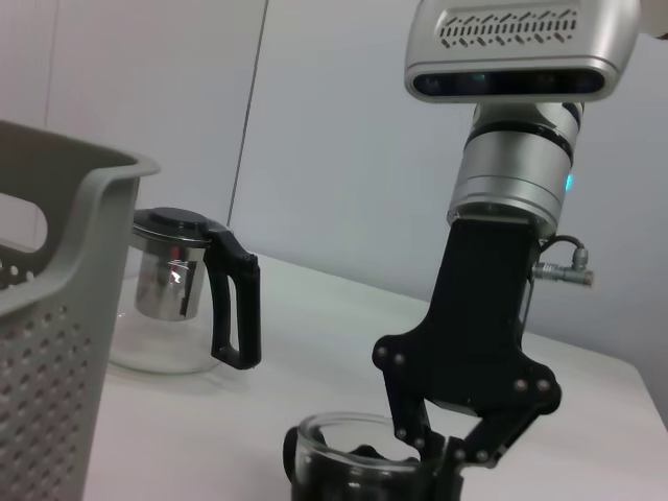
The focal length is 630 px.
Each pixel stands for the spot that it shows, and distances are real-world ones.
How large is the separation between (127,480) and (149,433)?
5.5cm

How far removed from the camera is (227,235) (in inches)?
19.89

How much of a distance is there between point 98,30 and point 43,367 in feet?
1.617

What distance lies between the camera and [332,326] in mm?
714

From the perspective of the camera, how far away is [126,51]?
0.677 meters

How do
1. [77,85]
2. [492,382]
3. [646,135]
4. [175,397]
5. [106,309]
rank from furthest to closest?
[646,135] → [77,85] → [175,397] → [492,382] → [106,309]

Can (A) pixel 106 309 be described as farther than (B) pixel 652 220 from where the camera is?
No

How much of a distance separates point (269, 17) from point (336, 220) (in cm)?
29.4

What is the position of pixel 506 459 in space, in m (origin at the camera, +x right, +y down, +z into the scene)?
(0.141, 0.161, 0.505)

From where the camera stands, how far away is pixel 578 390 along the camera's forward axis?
686 mm

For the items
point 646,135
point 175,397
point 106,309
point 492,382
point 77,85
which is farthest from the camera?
point 646,135

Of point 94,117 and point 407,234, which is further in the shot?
point 407,234

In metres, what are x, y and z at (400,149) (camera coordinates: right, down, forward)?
(0.100, -0.145, 0.874)

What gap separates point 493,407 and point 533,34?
0.175m

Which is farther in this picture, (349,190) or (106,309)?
(349,190)

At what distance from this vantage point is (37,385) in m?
0.236

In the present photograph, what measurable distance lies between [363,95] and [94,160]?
2.001 ft

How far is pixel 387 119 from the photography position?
869 mm

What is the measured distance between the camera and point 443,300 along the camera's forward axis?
340mm

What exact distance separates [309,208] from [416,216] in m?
0.156

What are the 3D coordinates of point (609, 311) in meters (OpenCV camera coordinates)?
(0.377, 0.076, 0.858)

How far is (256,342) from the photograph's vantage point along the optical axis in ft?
1.657

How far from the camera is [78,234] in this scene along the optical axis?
0.744 feet
